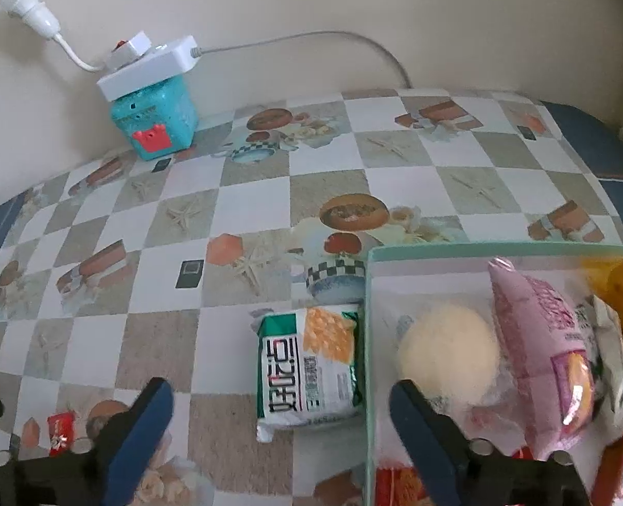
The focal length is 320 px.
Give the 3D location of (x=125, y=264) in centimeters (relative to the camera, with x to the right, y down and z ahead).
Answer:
(-16.4, 0.7, 24.6)

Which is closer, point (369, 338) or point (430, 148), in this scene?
point (369, 338)

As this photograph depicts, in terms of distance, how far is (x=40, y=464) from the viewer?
0.140ft

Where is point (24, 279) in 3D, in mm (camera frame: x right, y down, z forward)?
(-340, 19, 262)

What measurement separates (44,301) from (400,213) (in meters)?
0.353

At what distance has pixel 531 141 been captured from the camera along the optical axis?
28.8 cm

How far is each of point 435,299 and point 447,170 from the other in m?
0.137

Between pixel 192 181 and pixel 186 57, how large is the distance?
134 millimetres

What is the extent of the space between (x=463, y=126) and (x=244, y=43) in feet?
0.855

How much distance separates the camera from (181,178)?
30.6 cm

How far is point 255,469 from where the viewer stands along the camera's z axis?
14.7 cm

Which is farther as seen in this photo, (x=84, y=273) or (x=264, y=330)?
(x=84, y=273)

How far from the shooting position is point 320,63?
1.102 feet

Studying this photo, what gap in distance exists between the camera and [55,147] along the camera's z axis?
356mm

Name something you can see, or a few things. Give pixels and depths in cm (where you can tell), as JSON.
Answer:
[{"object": "teal box", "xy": [154, 119], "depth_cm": 29.1}, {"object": "white power strip", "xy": [146, 68], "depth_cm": 25.2}, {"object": "round bun", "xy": [448, 351], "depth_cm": 13.5}, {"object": "glass tray", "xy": [372, 343]}, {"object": "pink bag", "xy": [546, 343], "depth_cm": 11.3}]

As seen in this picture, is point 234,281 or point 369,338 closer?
point 369,338

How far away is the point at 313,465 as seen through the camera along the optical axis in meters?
0.146

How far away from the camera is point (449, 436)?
0.069 meters
